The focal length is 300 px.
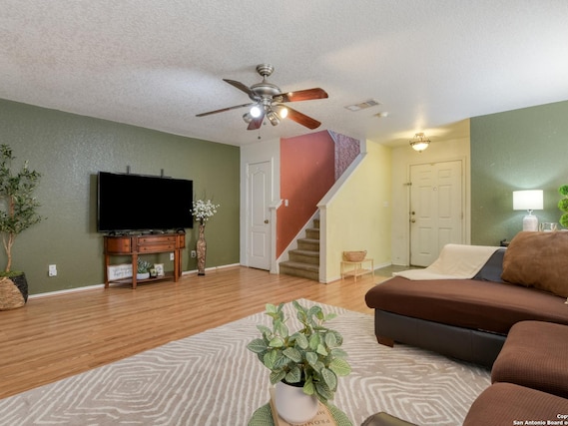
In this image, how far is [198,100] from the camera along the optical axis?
12.0ft

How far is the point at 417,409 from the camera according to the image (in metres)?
1.76

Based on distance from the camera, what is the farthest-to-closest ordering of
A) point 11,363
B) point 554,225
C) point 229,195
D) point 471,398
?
point 229,195 > point 554,225 > point 11,363 > point 471,398

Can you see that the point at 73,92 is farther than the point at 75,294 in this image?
No

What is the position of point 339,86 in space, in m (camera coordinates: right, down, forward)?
(0.61, -1.38, 3.29)

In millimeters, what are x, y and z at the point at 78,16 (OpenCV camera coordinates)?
(-1437, -1373, 2082)

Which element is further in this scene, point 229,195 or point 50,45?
point 229,195

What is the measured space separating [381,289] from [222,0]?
8.15ft

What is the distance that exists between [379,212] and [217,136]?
141 inches

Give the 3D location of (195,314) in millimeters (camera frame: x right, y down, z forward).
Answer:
(-985, 1127, 3319)

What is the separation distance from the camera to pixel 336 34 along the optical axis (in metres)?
2.33

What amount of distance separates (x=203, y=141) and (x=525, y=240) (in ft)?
16.4

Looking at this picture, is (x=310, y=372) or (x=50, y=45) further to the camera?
(x=50, y=45)

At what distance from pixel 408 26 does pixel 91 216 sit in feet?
14.8

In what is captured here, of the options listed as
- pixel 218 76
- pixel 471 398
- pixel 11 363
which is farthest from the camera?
pixel 218 76

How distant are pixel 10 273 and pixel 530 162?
261 inches

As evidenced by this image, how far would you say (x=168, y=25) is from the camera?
220cm

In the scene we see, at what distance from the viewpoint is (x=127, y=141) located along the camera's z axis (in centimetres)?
468

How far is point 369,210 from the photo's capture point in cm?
598

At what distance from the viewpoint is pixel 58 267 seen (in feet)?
13.3

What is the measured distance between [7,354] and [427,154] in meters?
6.74

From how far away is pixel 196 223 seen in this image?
5526 mm

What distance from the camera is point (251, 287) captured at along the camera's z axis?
453 centimetres
